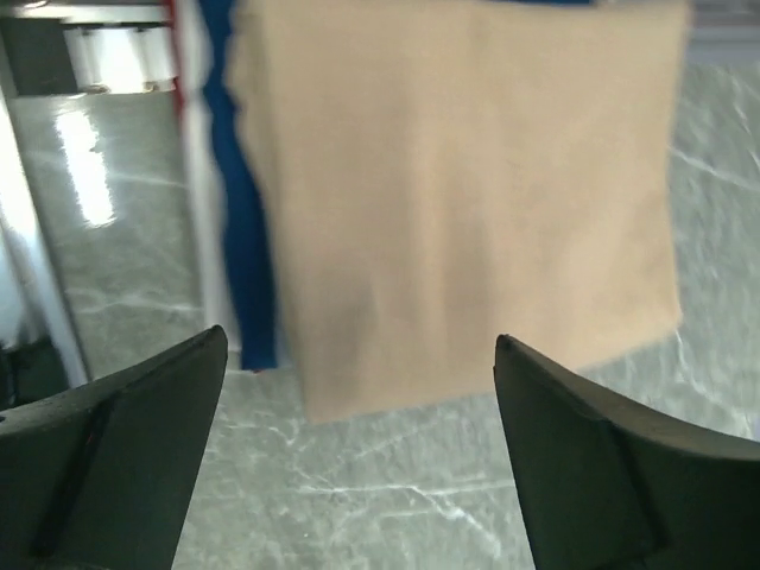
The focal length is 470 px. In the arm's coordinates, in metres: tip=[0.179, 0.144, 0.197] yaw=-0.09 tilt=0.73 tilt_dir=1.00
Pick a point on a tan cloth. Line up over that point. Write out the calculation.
Tan cloth: at (457, 157)
Where the gripper would land: (304, 288)
Gap right in the picture ≈ 0.076 m
Gap up in the picture ≈ 0.060 m
Picture right, in the arm's axes = (cos(yaw), sin(yaw)) = (cos(-0.09), sin(-0.09)) = (0.996, -0.090)
Picture up, in the arm's axes = (-sin(yaw), cos(yaw)) = (0.090, 0.996)
Move = gap right × picture right + gap up × picture up = 0.076 × (0.996, -0.090) + 0.060 × (0.090, 0.996) = (0.081, 0.053) m
Goal = tip + move = (0.179, 0.144) + (0.081, 0.053) = (0.260, 0.197) m
Distance to move = √(0.081² + 0.053²) = 0.097 m
Lined up before moving (within 0.02 m)? 0.097 ≥ 0.02, so no
